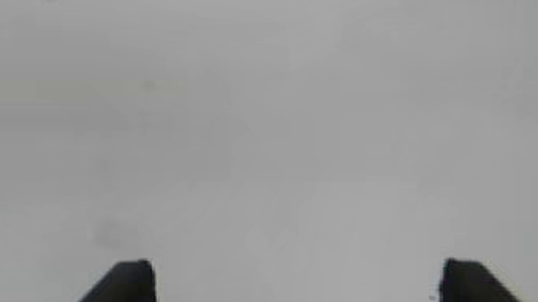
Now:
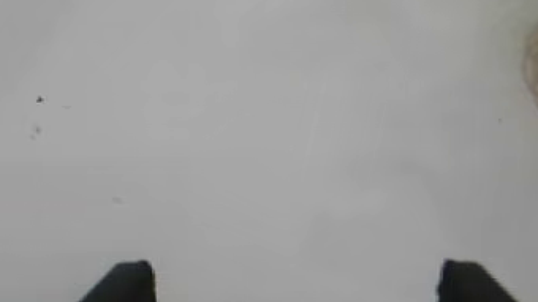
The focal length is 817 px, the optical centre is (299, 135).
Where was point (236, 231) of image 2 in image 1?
[284, 131]
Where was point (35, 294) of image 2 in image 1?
[54, 198]
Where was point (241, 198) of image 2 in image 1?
[291, 89]
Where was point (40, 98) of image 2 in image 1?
out of view
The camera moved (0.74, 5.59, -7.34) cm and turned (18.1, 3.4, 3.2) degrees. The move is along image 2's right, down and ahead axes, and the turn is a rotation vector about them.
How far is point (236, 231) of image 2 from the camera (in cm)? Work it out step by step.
Match in image 1: (284, 131)
Lens distortion: small
Corrected for the turn = (284, 131) rotated by (-18.1, -3.4, -3.2) degrees = (240, 400)
Parallax in y = 400 - 231 = 169 px
Pixels from centre = 400 - 135 = 265 px
Depth = (focal length * move down - pixels from centre * move ahead) / parallax = (817 * 5.59 - 265 * (-7.34)) / 169 = (4567.03 - (-1945.1)) / 169 = 6512.13 / 169 = 38.5 cm
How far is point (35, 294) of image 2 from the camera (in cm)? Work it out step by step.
Match in image 1: (54, 198)
Lens distortion: small
Corrected for the turn = (54, 198) rotated by (-18.1, -3.4, -3.2) degrees = (-11, 495)
Parallax in y = 495 - 294 = 201 px
Pixels from centre = 495 - 135 = 360 px
Depth = (focal length * move down - pixels from centre * move ahead) / parallax = (817 * 5.59 - 360 * (-7.34)) / 201 = (4567.03 - (-2642.4)) / 201 = 7209.43 / 201 = 35.9 cm
